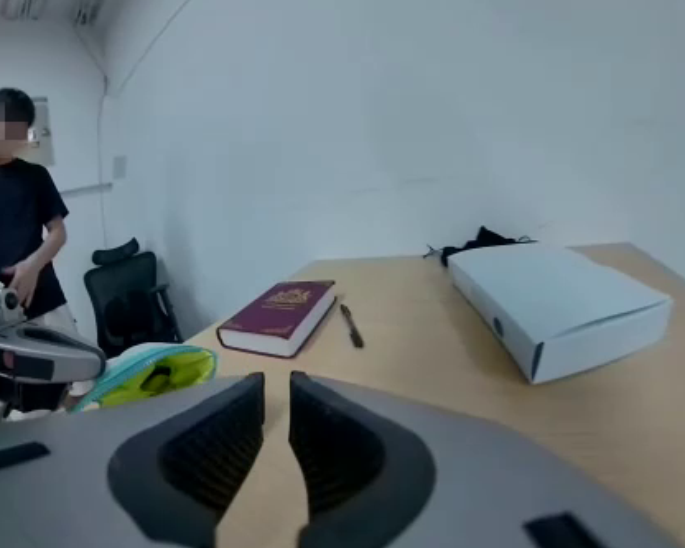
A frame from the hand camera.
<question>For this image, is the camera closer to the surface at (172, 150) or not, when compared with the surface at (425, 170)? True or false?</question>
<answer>false</answer>
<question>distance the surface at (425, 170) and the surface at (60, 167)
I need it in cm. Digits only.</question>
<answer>204.6</answer>
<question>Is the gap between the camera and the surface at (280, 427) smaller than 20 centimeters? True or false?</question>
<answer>false</answer>
